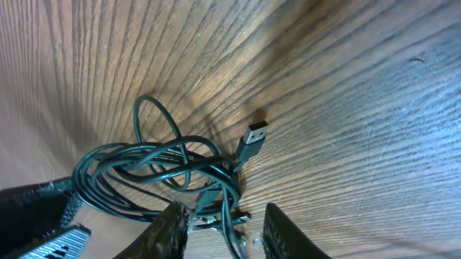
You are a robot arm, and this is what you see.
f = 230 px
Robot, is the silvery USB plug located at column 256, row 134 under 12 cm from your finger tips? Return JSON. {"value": true}
